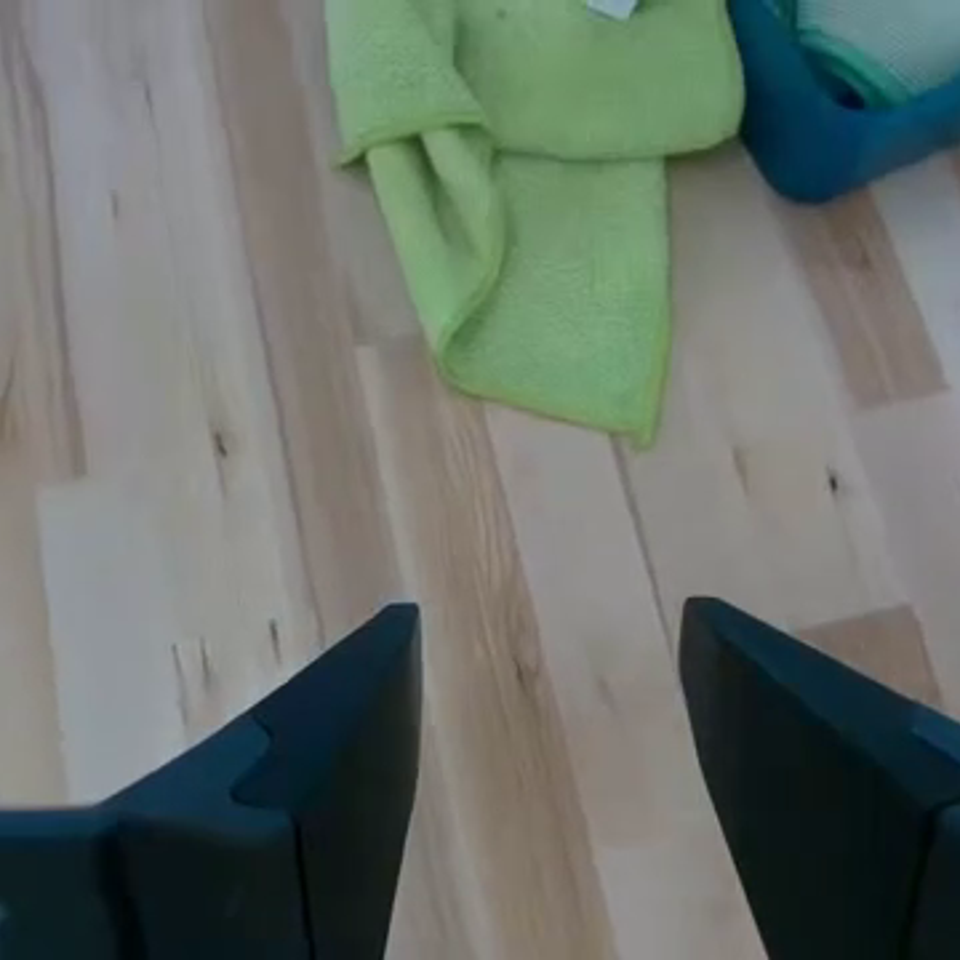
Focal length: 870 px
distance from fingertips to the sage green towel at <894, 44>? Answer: 29.9 centimetres
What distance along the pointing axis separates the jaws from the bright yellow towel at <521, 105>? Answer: 28.9 centimetres
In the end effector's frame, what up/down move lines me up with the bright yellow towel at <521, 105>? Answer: up 8.3 centimetres
